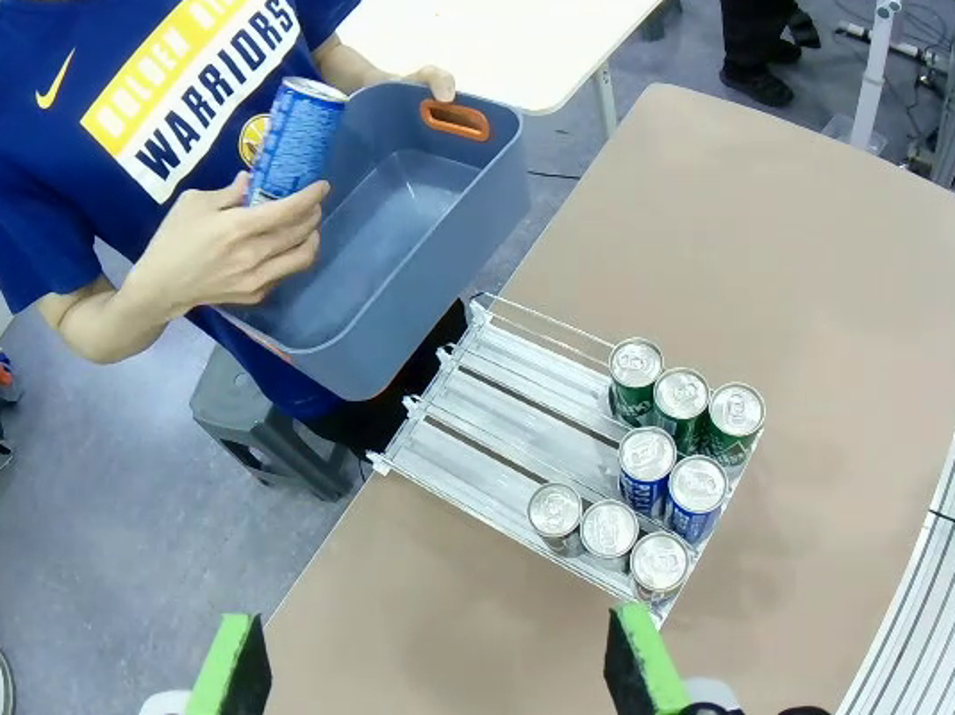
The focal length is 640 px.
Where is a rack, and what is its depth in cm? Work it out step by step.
Location: (513, 416)
Edge pixels: (503, 531), (604, 340)
Apparent span = √((604 − 503)² + (531 − 340)²) = 216 px
Physical span ≈ 25.8 cm
Depth = focal length × physical span / apparent span = 640 × 25.8 / 216 = 76.4 cm
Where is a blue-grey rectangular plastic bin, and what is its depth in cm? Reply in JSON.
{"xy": [429, 193], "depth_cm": 62.8}
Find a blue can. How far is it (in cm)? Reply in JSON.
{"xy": [698, 485], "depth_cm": 51.9}
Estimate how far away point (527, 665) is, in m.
0.637
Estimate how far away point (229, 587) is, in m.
1.769
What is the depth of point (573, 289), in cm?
79.2
